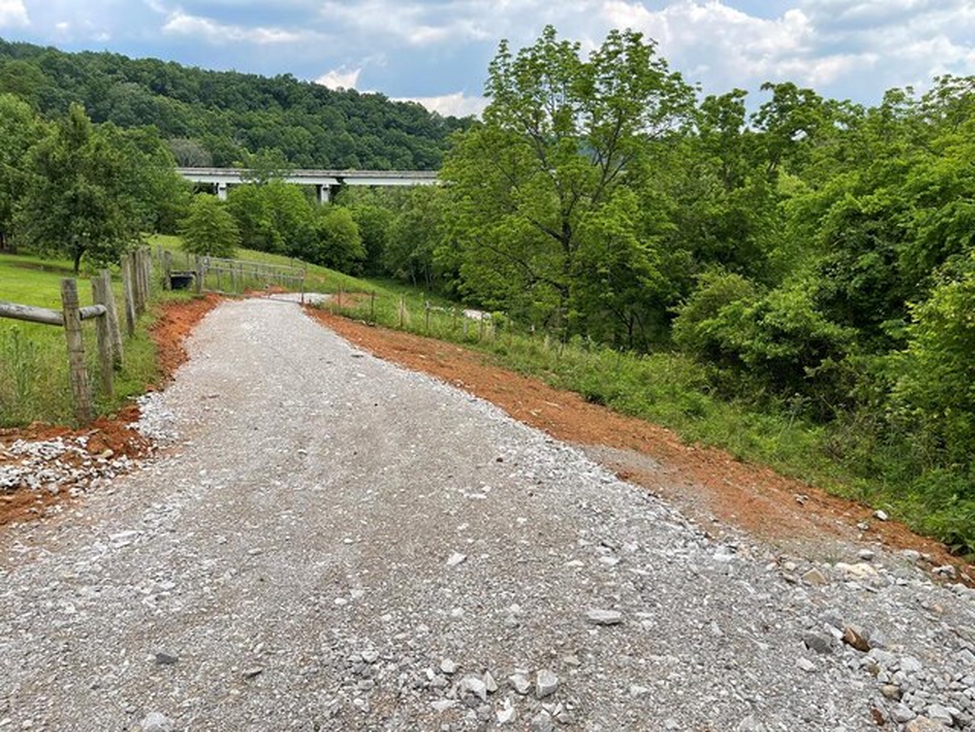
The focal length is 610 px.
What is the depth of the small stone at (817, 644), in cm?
444.1
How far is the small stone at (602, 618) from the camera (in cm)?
448.8
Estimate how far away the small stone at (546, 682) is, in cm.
377.1
